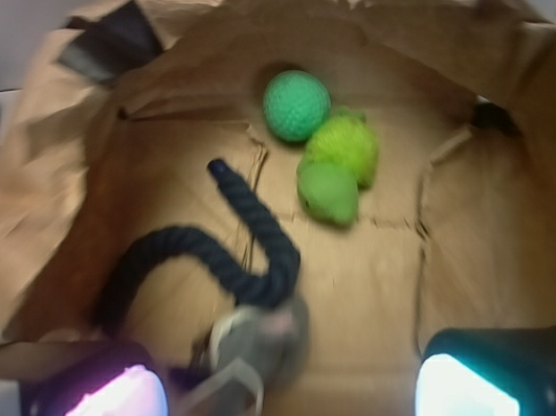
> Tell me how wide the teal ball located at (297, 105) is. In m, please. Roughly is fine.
About 0.04 meters.
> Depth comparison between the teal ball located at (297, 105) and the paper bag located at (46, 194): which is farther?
The teal ball.
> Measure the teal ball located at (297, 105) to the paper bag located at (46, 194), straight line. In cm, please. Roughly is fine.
About 14 centimeters.
